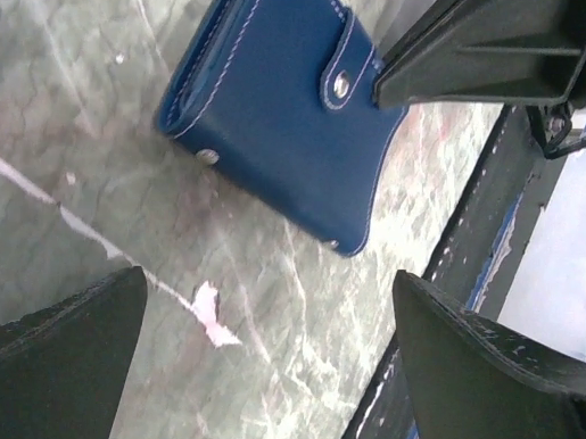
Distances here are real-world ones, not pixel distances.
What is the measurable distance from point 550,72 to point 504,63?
0.81 inches

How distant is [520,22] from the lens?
0.191m

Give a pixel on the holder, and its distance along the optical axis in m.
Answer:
(277, 96), 0.163 m

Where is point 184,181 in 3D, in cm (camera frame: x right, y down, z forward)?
(-3.5, -1.2, 16.1)

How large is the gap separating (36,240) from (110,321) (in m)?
0.031

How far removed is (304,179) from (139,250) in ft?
0.206

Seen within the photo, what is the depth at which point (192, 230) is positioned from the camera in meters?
0.166

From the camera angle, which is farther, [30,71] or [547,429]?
[30,71]

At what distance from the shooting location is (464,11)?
0.608ft

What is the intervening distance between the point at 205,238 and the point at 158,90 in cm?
5.2

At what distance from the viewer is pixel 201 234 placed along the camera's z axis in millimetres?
169

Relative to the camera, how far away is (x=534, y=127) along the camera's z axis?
374 millimetres

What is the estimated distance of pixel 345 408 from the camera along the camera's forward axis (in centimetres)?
25.3

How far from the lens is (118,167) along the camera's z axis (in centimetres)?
14.3

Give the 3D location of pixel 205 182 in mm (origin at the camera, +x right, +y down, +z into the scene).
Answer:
(-30, -13, 167)

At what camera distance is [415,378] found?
0.121 meters

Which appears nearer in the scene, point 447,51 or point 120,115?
point 120,115

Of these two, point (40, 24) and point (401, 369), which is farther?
point (401, 369)
